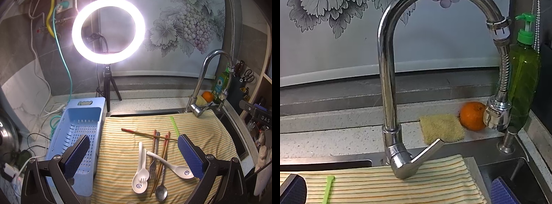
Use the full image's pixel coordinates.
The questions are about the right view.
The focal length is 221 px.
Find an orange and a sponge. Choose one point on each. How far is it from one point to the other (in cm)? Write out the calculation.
Orange: at (472, 115), depth ≈ 48.2 cm
Sponge: at (441, 129), depth ≈ 48.7 cm
Difference across the image ≈ 7.7 cm
Depth difference = 48.7 − 48.2 = 0.5 cm
Straight-line distance = √(difference across the image² + depth difference²) = √(7.7² + 0.5²) = 7.7 cm
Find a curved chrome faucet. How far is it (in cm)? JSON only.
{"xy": [388, 79], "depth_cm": 32.0}
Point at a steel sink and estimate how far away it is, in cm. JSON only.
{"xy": [521, 171], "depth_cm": 40.0}
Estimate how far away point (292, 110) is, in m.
0.514
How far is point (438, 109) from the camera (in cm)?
53.6
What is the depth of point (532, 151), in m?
0.437
